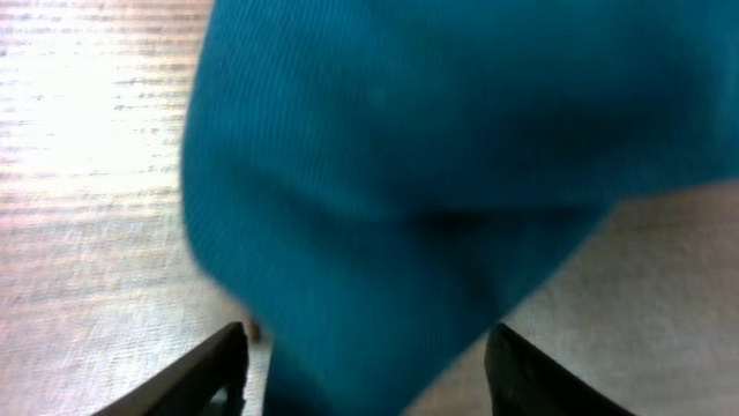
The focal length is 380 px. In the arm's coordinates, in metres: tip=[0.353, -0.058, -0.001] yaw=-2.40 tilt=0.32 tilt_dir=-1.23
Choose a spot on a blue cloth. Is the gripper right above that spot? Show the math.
Blue cloth: pixel (424, 134)
Spot straight below the gripper: (363, 329)
Error right in the image: about 0.015 m
Error up in the image: about 0.052 m
Image right, in the arm's axes = (cos(yaw), sin(yaw)) = (cos(-2.40), sin(-2.40)) = (-0.737, -0.675)
Image up, in the arm's axes = (-sin(yaw), cos(yaw)) = (0.675, -0.737)
Move = error right * image right + error up * image up = 0.015 * (-0.737, -0.675) + 0.052 * (0.675, -0.737) = (0.024, -0.048) m
Goal = tip + move = (0.353, -0.058) + (0.024, -0.048) = (0.377, -0.106) m
Distance to move = sqrt(0.024^2 + (-0.048)^2) = 0.054 m
Lined up (within 0.02 m)? 0.054 >= 0.02, so no
